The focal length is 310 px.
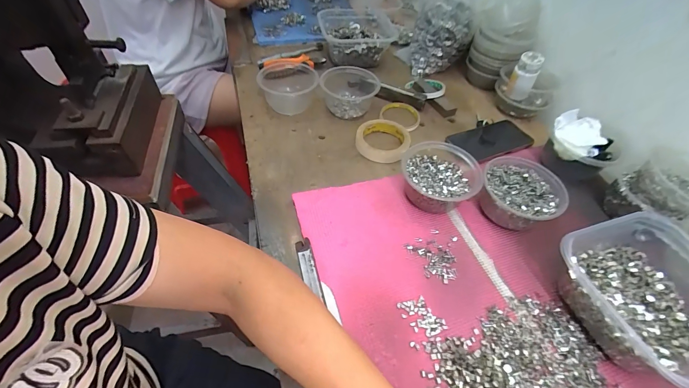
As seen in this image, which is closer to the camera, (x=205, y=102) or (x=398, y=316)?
(x=398, y=316)

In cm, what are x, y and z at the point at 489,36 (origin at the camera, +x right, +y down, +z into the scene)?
(31.8, -34.6, 68.1)

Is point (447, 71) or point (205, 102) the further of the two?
point (205, 102)

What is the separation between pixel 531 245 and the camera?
17.63 inches

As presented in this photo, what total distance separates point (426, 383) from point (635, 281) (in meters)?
0.31

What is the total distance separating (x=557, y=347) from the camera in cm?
35.6

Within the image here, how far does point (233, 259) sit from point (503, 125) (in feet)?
2.08

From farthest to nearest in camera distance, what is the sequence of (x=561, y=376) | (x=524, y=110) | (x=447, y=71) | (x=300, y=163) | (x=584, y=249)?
(x=447, y=71) > (x=524, y=110) > (x=300, y=163) > (x=584, y=249) > (x=561, y=376)

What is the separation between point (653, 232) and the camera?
396mm

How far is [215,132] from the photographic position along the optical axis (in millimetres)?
1141

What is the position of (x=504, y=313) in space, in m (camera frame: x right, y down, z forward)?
(0.193, 0.145, 0.377)

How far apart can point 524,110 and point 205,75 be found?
83.0cm

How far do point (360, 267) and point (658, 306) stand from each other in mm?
370

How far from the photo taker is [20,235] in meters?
0.17

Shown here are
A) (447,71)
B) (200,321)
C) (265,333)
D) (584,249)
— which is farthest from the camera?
(200,321)

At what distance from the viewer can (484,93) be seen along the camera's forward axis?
72.7 centimetres

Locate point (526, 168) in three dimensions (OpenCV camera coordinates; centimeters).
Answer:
(28.0, -3.9, 48.0)

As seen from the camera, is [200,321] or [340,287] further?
[200,321]

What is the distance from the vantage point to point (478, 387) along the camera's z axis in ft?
1.05

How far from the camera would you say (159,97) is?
2.215 ft

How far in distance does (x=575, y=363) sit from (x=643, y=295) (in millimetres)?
142

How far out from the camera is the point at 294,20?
86.7cm

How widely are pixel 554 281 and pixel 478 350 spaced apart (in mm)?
153
